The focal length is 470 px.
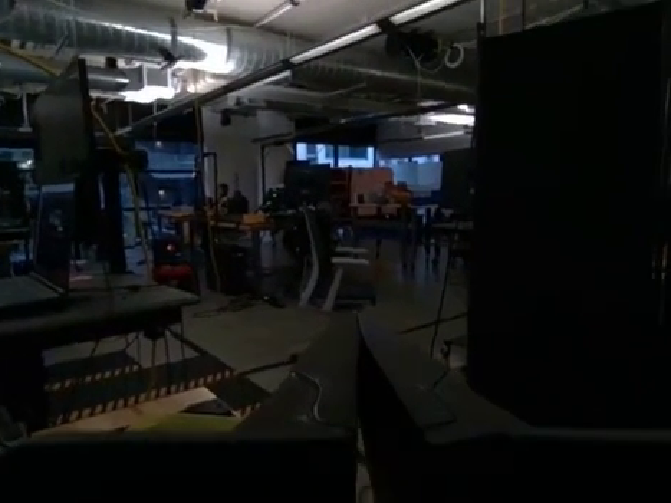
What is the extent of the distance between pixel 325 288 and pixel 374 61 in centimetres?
322.7

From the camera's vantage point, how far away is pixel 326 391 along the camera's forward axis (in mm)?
67

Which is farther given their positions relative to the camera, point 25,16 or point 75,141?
point 25,16

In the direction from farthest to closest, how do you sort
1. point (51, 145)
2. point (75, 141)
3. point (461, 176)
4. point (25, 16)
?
point (25, 16) > point (461, 176) > point (51, 145) > point (75, 141)

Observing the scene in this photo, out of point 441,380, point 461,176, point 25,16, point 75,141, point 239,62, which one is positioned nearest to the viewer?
point 441,380

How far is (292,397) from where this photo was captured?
6.6 cm

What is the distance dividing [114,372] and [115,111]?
12.395 ft

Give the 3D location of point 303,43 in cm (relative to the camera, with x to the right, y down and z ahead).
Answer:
(-34.4, -223.7, 500.0)

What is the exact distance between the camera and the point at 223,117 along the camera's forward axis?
566.4 cm

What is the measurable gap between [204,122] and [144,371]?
3480mm

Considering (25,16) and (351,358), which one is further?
(25,16)

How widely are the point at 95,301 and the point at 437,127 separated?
5.372 meters

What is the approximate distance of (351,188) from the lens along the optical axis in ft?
17.702

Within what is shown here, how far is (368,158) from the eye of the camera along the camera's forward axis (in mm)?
5748

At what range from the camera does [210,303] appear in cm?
471.2

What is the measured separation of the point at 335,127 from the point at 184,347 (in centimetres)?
328.5

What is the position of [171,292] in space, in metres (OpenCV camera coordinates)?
(-0.406, 0.102, 1.134)

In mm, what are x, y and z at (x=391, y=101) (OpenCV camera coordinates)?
(700, -1891, 5913)

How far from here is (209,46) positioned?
462.5cm

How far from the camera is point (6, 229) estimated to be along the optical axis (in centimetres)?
313.6

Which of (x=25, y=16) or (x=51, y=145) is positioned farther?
(x=25, y=16)

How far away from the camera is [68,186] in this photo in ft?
3.275

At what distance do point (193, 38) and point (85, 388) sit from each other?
11.234ft
